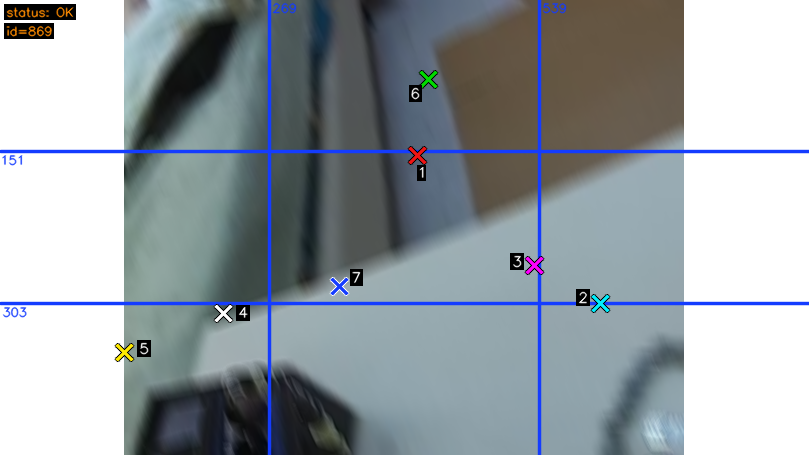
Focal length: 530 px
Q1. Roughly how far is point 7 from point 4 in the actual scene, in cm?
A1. 14.6 cm

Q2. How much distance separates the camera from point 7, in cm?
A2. 33.7 cm

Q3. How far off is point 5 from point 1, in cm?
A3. 79.9 cm

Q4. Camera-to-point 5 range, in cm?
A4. 42.5 cm

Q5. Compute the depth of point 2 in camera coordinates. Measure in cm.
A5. 23.9 cm

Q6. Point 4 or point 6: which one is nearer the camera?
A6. point 4

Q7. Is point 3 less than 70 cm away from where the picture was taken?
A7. yes

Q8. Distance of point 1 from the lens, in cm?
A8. 112.4 cm

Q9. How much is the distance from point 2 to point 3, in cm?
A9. 4.4 cm

